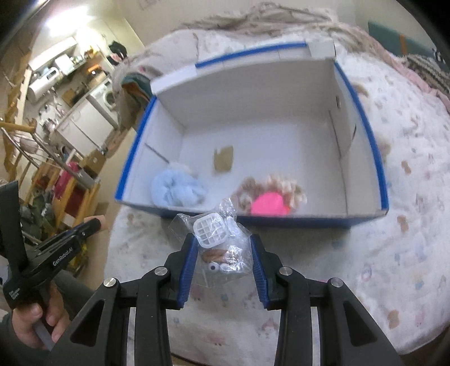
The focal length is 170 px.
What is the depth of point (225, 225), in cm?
12.4
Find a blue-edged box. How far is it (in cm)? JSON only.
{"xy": [363, 119], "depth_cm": 12.5}
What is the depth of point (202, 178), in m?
0.32
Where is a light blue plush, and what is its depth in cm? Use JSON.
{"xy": [177, 189], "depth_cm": 26.5}
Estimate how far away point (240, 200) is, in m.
0.27
